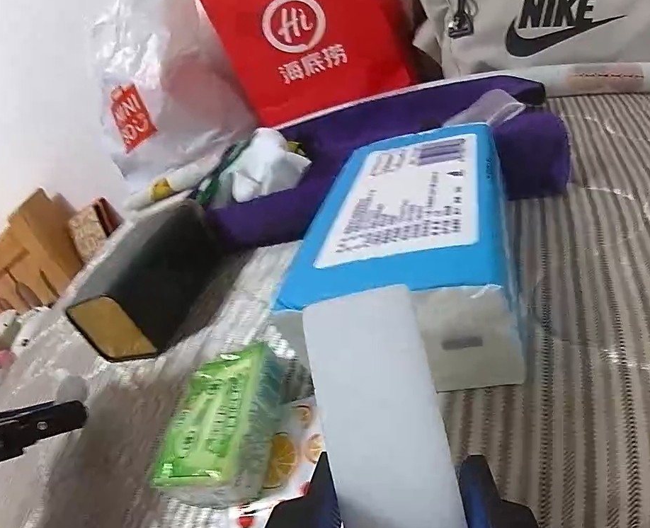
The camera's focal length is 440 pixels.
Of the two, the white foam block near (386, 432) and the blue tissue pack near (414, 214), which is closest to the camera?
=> white foam block
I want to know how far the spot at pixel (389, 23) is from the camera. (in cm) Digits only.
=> 49.1
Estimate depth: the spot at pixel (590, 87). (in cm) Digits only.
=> 37.3
